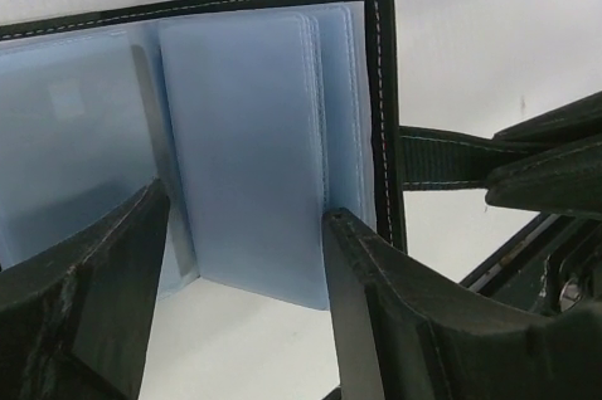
**Question:** How big is the sideways gap from the hand to the card holder at (261, 122), and which way? Report lengths in m.
**Answer:** right by 0.005

**Question:** how much further does the gripper need to advance to be level with the card holder at (261, 122)
Report lengths in m. Leave out the unit.
**Answer:** 0.021

